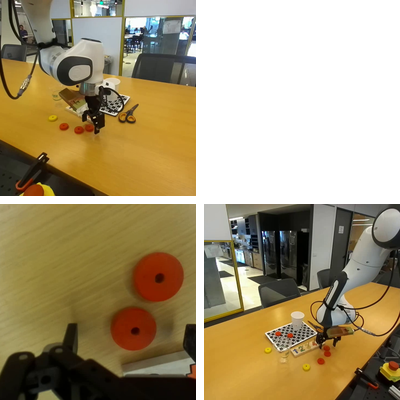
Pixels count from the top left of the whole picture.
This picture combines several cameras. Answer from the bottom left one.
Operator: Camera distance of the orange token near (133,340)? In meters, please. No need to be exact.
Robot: Around 0.16 m.
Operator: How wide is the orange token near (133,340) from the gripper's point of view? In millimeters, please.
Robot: Around 36 mm.
